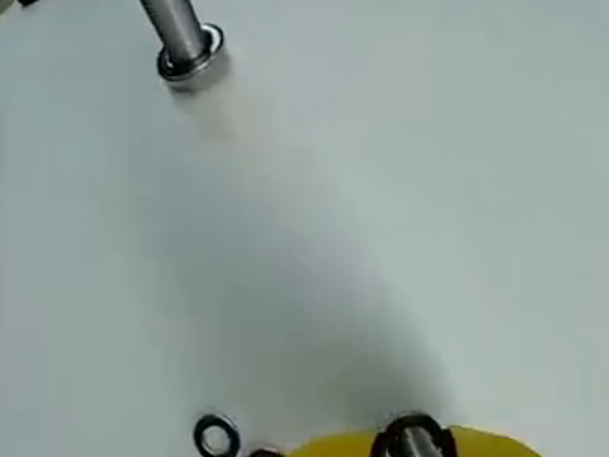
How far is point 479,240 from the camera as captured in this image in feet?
0.45

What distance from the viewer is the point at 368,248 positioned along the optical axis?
14.5 cm

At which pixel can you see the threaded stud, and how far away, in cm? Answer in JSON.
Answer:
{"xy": [175, 15], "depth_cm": 15.0}

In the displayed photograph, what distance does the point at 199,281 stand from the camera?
15.2cm

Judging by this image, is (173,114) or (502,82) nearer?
(502,82)

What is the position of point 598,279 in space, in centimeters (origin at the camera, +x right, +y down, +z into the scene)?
(11.6, 1.9, 12.3)

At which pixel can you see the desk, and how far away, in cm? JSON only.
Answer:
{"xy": [520, 147], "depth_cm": 14.8}

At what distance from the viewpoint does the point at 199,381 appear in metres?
0.14

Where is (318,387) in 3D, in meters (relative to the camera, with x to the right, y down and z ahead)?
(0.003, 0.056, 0.131)

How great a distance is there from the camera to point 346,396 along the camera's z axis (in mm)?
128

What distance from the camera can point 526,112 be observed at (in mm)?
154

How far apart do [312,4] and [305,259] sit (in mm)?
147

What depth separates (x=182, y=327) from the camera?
0.482ft

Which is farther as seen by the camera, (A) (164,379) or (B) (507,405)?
(A) (164,379)

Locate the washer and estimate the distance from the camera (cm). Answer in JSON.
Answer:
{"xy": [398, 426], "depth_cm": 11.7}

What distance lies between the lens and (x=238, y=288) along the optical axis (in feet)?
0.49

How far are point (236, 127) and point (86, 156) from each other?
0.09m

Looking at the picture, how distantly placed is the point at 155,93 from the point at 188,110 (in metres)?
0.03

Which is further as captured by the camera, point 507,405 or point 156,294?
point 156,294

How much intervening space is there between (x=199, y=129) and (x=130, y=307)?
0.09 metres
